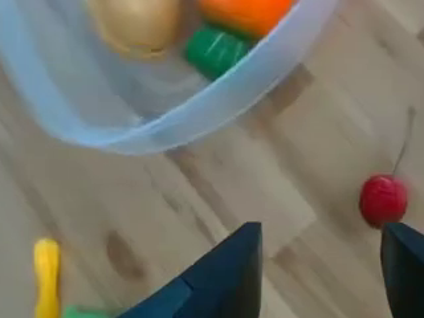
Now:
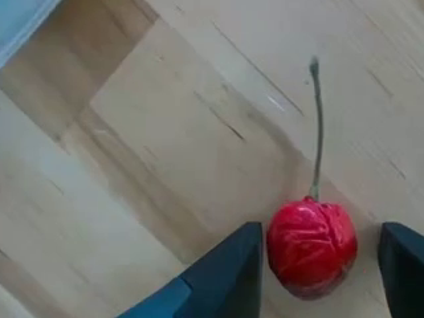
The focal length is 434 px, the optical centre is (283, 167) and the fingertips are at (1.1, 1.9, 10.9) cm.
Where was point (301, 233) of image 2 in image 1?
[380, 189]
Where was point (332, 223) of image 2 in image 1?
[397, 190]
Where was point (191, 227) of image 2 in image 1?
[319, 189]
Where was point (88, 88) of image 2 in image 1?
[272, 114]
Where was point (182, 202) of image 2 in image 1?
[316, 175]
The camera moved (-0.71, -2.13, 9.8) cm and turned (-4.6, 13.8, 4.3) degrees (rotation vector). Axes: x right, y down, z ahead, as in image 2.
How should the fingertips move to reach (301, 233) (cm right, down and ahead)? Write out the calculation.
Match in image 1: (380, 189)
Lens distortion: small
Without the rotation = (380, 189) rotated by (4.6, -13.8, -4.3) degrees = (274, 151)
Parallax in y = 151 - 233 = -82 px
Pixels from centre = 151 - 167 = -16 px
Depth = (focal length * move down - pixels from centre * move ahead) / parallax = (434 * (-2.13) - (-16) * 9.8) / (-82) = (-924.42 - (-156.8)) / (-82) = -767.62 / (-82) = 9.4 cm
Right of the camera = (x - centre x) * depth / focal length = (301 - 283) * 9.4 / 434 = 0.4 cm
Down from the camera = (y - centre y) * depth / focal length = (233 - 167) * 9.4 / 434 = 1.4 cm
From the fingertips = (right, down, depth) - fingertips = (0.4, 1.4, 9.4) - (1.1, 1.9, 10.9) = (-0.7, -0.5, -1.5) cm
Between the fingers? yes
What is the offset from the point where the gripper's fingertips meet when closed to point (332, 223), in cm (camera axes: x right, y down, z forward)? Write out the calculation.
Match in image 1: (397, 190)
Lens distortion: small
Without the rotation = (397, 190) rotated by (4.6, -13.8, -4.3) degrees = (290, 150)
Parallax in y = 150 - 223 = -73 px
Pixels from centre = 150 - 167 = -17 px
Depth = (focal length * move down - pixels from centre * move ahead) / parallax = (434 * (-2.13) - (-17) * 9.8) / (-73) = (-924.42 - (-166.6)) / (-73) = -757.82 / (-73) = 10.4 cm
Right of the camera = (x - centre x) * depth / focal length = (332 - 283) * 10.4 / 434 = 1.2 cm
Down from the camera = (y - centre y) * depth / focal length = (223 - 167) * 10.4 / 434 = 1.3 cm
From the fingertips = (right, down, depth) - fingertips = (1.2, 1.3, 10.4) - (1.1, 1.9, 10.9) = (0.1, -0.6, -0.5) cm
Between the fingers? yes
